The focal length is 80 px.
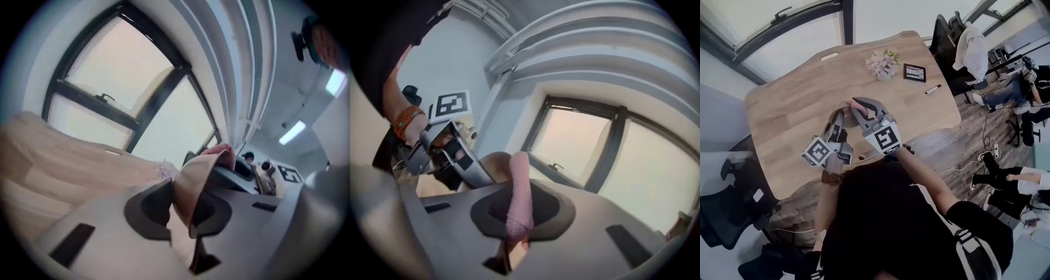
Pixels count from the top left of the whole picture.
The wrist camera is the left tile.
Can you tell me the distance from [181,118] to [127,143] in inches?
30.92

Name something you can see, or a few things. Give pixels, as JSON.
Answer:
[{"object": "bowl", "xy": [187, 183]}]

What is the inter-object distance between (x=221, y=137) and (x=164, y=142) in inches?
78.71

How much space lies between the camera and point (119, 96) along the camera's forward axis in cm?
61.5

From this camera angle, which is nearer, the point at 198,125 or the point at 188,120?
the point at 188,120

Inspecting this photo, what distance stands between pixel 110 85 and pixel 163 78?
1.683ft

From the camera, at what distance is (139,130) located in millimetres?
807

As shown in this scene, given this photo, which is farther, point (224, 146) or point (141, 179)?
point (141, 179)

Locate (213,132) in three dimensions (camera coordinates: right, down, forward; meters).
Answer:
(0.978, -0.176, 1.991)

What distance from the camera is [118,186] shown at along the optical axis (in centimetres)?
30.6

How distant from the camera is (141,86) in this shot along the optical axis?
0.68 m

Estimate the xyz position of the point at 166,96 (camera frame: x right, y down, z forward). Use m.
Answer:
(-0.088, -0.442, 0.775)

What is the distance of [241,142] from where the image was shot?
6.853ft

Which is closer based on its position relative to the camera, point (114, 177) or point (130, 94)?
point (114, 177)

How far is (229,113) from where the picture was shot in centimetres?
141.4

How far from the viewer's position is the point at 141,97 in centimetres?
73.7

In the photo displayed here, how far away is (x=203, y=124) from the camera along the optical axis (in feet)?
5.22

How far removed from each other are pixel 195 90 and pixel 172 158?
3.879ft
